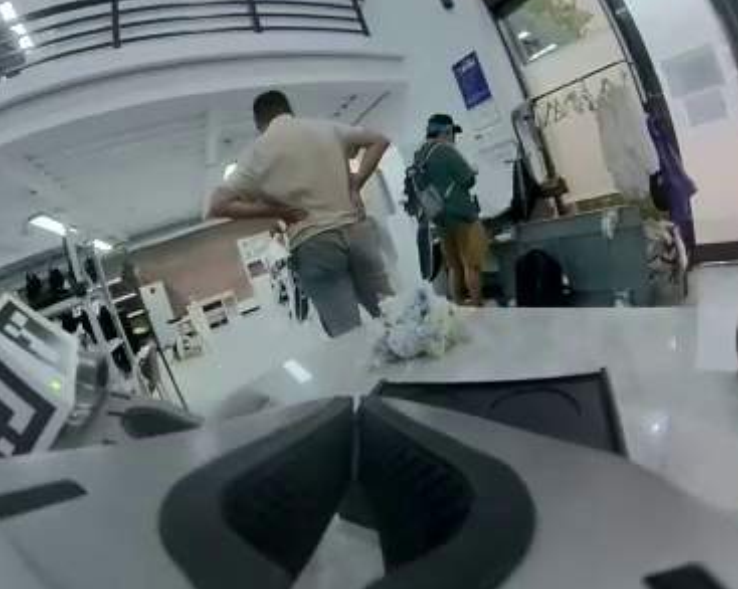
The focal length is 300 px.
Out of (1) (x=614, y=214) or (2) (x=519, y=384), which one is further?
(1) (x=614, y=214)

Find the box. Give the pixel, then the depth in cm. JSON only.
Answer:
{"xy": [535, 409], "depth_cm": 25.4}

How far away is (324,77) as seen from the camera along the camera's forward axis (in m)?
2.285

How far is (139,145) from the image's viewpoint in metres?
2.548

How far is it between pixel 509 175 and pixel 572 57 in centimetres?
112.5

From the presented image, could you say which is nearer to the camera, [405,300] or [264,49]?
[405,300]

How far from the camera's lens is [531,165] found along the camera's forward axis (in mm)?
2159

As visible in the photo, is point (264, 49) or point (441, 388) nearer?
point (441, 388)

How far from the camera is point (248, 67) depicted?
6.366ft

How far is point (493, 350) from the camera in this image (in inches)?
19.73

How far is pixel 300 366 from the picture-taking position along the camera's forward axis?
696 millimetres

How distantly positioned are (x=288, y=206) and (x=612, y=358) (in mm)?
1184

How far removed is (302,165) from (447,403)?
1.130 meters

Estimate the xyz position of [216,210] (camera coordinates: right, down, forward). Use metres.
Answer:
(-0.624, -0.332, 1.114)

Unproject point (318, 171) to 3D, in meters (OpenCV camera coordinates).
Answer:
(-0.211, -0.513, 1.192)

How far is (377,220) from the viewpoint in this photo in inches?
137.18

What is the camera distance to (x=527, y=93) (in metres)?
2.125

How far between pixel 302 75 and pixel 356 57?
0.669m
